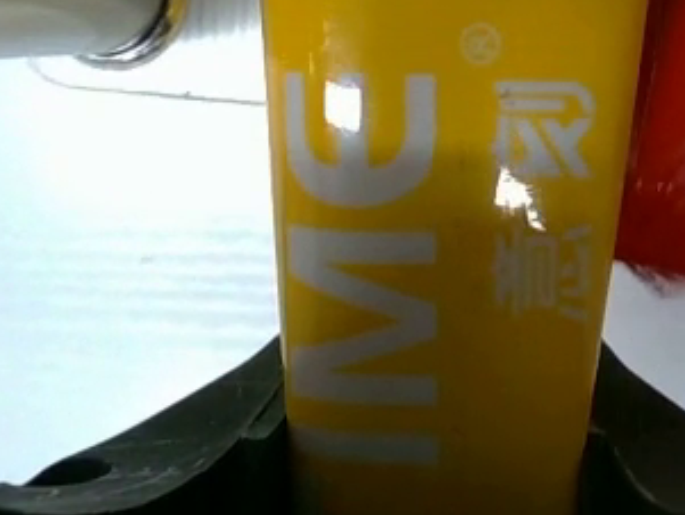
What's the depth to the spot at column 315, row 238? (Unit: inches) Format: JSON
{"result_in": 3.6}
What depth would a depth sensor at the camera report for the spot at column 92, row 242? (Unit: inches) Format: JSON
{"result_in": 10.3}
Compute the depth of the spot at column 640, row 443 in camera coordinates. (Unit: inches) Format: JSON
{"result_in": 3.5}
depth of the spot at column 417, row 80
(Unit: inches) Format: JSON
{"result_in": 3.3}
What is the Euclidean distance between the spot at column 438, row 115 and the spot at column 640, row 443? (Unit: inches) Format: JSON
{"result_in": 1.5}
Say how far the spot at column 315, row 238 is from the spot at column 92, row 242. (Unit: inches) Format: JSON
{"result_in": 7.2}
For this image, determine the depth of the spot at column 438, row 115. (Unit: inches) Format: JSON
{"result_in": 3.3}
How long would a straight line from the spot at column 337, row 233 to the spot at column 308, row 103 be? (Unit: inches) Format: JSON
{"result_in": 0.5}
